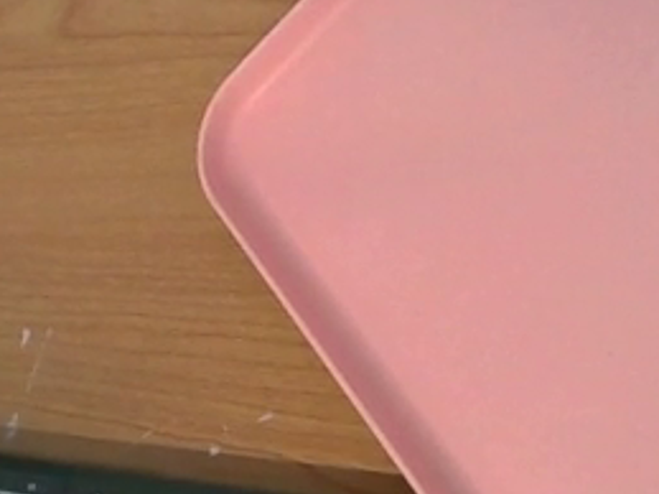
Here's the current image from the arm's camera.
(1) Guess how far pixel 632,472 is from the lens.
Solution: approx. 11.4 in
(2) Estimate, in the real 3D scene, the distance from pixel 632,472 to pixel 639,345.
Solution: approx. 1.5 in
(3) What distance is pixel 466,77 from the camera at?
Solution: approx. 13.4 in
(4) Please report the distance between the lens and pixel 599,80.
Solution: approx. 12.6 in
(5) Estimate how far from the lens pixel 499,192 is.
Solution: approx. 12.9 in
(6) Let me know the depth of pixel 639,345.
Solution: approx. 11.7 in
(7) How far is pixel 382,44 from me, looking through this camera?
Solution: approx. 14.1 in
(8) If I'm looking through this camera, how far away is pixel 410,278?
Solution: approx. 13.1 in
